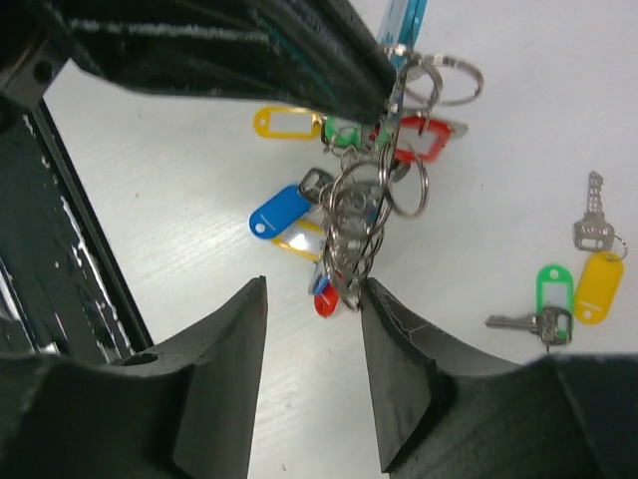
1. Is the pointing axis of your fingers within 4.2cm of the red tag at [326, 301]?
No.
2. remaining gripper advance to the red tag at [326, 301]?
About 4.5cm.
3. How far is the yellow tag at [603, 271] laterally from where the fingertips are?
Right 18.4cm.
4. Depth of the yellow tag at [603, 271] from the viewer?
About 24.6cm.
